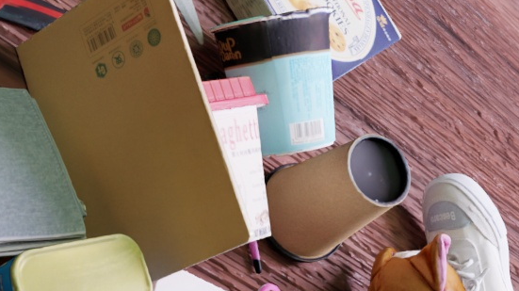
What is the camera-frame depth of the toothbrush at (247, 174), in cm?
75.6
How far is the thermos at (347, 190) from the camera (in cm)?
73.7
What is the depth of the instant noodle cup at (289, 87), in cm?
76.5
